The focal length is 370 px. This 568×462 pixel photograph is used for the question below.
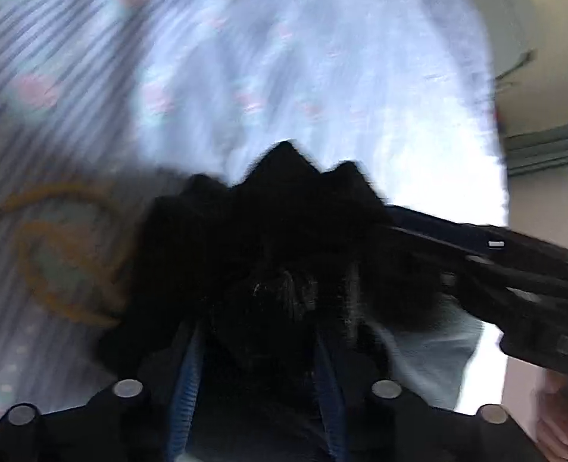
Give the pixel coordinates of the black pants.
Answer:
[261, 234]

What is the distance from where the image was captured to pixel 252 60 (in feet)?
0.746

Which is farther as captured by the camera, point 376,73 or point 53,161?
point 376,73

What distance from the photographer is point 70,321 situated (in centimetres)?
12.8

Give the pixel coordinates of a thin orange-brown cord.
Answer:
[52,252]

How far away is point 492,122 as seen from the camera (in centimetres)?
119.7

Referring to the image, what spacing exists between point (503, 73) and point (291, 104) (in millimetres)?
1740

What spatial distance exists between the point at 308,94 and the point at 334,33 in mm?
105

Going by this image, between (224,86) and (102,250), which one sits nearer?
(102,250)

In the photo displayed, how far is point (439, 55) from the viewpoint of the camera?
670 mm

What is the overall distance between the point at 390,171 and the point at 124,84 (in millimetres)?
272

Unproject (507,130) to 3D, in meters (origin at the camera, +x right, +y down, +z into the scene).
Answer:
(1.483, -0.645, 2.004)

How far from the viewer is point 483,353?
0.570m

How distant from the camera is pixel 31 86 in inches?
4.78

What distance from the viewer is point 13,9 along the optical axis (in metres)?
0.112

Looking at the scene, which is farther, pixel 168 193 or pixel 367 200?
pixel 168 193

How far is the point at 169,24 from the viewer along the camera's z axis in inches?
7.07

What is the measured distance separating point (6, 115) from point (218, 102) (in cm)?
12.0

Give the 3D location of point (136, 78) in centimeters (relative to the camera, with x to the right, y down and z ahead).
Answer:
(-7.4, -7.7, 16.2)
